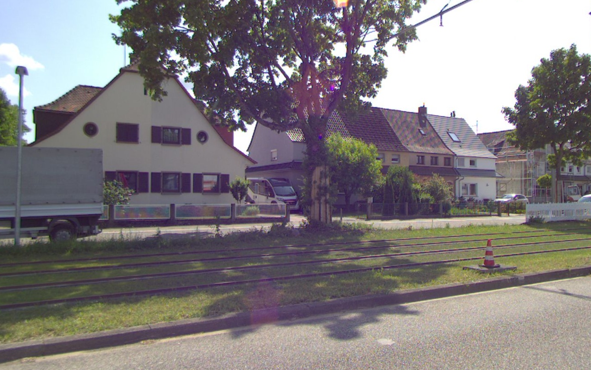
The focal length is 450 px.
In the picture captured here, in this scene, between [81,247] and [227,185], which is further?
[227,185]

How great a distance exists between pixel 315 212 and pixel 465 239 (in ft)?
19.0

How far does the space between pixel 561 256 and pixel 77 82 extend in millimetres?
29352

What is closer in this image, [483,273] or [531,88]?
[483,273]

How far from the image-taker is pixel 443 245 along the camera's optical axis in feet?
41.0

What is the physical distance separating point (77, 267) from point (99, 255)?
1729 mm

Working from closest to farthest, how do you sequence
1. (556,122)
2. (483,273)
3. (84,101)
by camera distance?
(483,273)
(556,122)
(84,101)

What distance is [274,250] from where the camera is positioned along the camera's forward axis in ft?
38.1

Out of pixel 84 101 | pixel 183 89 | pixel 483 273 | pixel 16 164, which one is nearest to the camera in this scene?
pixel 483 273

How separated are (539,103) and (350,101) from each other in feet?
41.0

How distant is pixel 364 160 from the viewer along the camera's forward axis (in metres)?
35.4

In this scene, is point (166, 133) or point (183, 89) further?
point (166, 133)

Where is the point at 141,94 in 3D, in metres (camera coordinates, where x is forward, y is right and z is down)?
(27.75, -9.37, -5.27)

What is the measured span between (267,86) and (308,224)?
5.85 metres

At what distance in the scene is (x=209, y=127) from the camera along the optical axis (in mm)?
29830

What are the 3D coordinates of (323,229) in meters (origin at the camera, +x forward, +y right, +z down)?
(16.05, 1.03, 1.52)

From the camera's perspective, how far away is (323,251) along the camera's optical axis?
38.6 ft

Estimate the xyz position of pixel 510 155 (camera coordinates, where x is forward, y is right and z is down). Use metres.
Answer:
(52.13, 25.11, -3.34)

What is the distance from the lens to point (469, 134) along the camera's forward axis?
5173 cm

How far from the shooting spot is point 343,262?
995cm

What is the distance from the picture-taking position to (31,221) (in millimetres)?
13249

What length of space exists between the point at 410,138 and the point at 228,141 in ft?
73.7

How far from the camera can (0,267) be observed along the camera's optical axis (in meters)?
9.18
